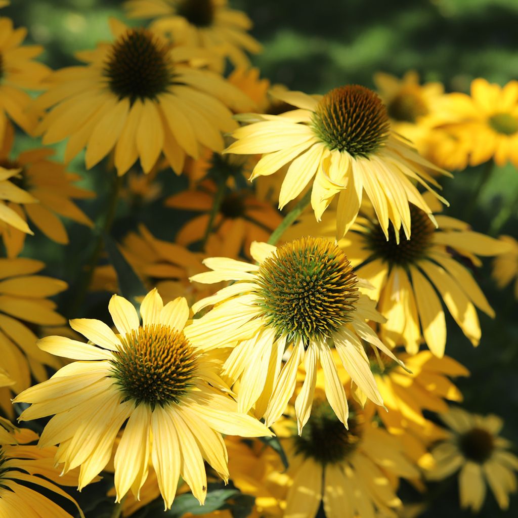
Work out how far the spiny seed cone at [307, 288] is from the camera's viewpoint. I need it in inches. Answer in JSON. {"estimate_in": 14.0}
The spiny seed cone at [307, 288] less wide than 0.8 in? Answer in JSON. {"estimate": false}
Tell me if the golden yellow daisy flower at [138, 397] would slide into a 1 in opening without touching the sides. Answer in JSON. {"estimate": false}
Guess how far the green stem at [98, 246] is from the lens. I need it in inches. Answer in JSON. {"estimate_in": 18.1}
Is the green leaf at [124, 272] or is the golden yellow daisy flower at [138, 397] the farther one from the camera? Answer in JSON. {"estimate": "green leaf"}
